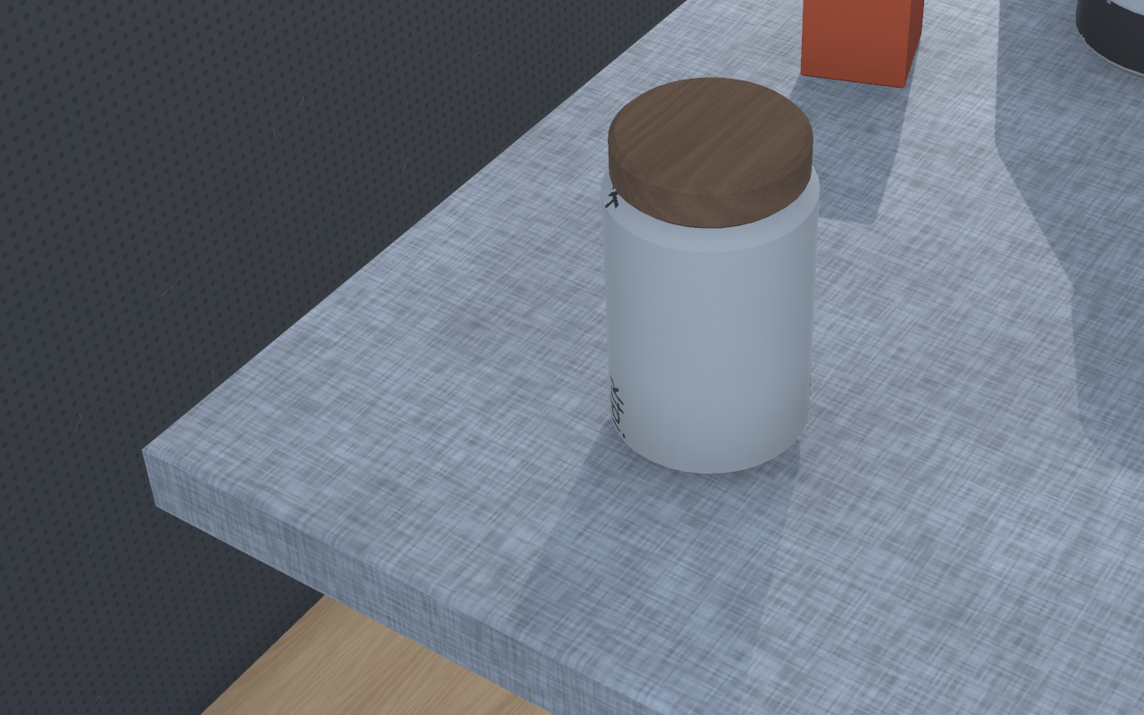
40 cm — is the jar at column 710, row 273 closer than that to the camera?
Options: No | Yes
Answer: No
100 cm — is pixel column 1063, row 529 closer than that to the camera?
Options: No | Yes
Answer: Yes
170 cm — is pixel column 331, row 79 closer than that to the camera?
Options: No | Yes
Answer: Yes
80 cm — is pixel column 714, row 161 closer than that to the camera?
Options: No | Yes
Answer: Yes
